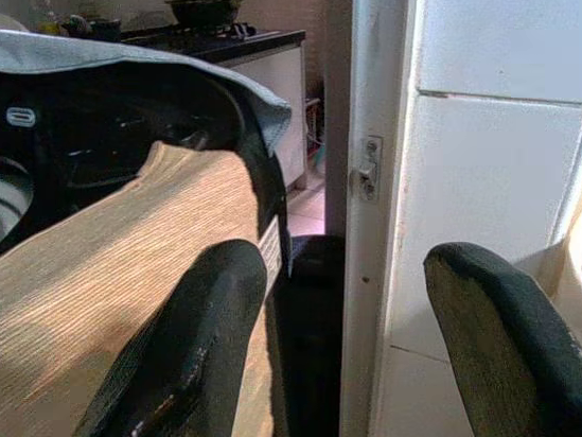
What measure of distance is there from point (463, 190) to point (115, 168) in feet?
0.863

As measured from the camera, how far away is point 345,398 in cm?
51.1

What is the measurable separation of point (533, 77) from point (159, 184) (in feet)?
0.841

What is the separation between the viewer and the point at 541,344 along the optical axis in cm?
6.0

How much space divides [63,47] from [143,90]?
84mm

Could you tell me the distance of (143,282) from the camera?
6.96 inches

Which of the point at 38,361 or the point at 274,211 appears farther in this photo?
the point at 274,211

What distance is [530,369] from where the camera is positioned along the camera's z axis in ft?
0.195

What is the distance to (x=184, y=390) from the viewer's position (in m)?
0.060

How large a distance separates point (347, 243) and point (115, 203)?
240mm

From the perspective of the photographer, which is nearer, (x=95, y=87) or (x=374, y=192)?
(x=95, y=87)

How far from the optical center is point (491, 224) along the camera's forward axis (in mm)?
346

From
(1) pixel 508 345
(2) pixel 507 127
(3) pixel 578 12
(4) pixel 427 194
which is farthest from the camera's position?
(4) pixel 427 194

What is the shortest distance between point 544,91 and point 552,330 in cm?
28.3

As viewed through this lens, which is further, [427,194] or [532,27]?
[427,194]

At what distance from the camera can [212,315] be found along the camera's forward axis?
7.1cm

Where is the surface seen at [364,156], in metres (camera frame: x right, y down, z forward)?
(0.062, -0.052, 0.361)

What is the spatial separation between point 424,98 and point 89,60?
0.821ft

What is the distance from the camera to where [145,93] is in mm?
300

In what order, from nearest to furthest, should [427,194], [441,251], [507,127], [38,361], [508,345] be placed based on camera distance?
[508,345], [441,251], [38,361], [507,127], [427,194]

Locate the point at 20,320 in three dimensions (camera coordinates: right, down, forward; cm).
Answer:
(-8.3, 3.2, 13.5)

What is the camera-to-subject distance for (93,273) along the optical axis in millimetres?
157

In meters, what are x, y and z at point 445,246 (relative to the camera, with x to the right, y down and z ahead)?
(0.035, 0.007, 0.096)
